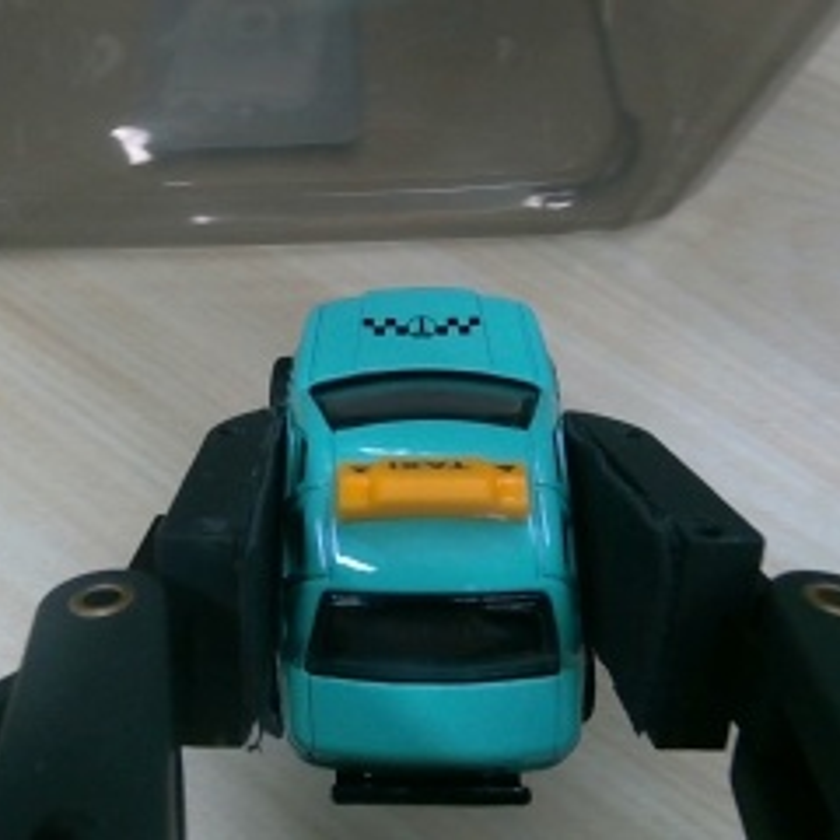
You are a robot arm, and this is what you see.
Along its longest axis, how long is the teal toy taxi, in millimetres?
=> Roughly 57 mm.
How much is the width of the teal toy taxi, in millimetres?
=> Probably around 29 mm.
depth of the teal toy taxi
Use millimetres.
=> 76 mm from the camera.
